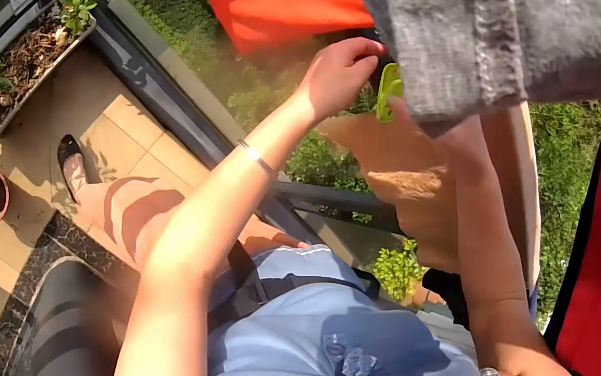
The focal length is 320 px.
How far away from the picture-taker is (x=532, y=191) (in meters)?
0.382

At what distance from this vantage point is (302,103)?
29.7cm

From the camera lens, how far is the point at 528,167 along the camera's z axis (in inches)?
14.05

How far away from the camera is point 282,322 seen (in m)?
0.268

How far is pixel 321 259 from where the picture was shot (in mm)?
437

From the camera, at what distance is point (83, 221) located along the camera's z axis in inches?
34.03

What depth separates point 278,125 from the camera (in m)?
0.298

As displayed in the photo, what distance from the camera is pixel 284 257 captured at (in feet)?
1.365

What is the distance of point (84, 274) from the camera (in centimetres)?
83.3

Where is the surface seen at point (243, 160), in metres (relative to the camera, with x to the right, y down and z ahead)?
(-0.052, -0.025, 0.294)
